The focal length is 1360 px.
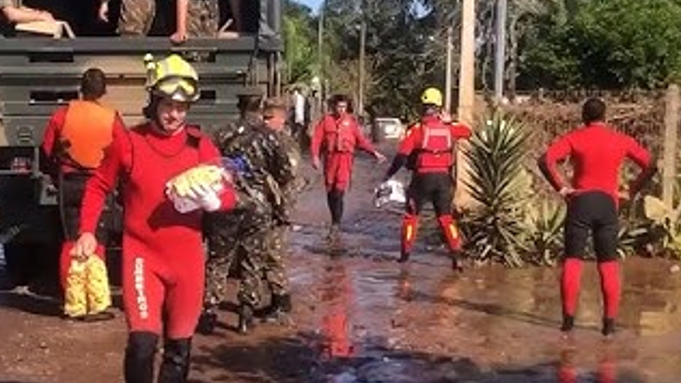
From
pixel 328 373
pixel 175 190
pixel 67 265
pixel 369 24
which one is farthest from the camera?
pixel 369 24

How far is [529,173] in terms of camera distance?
13994 mm

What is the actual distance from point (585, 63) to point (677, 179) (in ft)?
30.1

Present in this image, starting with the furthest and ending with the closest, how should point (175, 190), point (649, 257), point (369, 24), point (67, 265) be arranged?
point (369, 24)
point (649, 257)
point (67, 265)
point (175, 190)

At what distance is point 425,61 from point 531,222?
108 feet

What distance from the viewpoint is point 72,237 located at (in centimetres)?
955

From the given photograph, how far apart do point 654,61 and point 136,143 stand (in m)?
17.1

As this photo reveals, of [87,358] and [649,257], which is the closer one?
[87,358]

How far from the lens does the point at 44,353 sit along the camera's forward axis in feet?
27.7

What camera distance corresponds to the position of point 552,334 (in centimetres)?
957

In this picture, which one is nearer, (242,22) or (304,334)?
(304,334)

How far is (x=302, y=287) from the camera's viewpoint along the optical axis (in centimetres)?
1185

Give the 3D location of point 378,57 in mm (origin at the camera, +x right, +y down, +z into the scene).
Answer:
(1415, -5088, 52003)

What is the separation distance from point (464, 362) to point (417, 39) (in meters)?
41.2

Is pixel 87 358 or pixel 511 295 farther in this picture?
pixel 511 295

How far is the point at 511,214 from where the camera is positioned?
44.1 feet

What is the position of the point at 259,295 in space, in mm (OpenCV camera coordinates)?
(-566, 731, 9509)

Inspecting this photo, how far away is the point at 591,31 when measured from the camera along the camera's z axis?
2257 cm

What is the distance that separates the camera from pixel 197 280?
19.9ft

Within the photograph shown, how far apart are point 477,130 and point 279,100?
4051 mm

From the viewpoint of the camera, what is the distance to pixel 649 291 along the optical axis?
11877mm

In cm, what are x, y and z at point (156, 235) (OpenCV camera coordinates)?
(-81, 19, 596)

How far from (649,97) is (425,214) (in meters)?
3.91
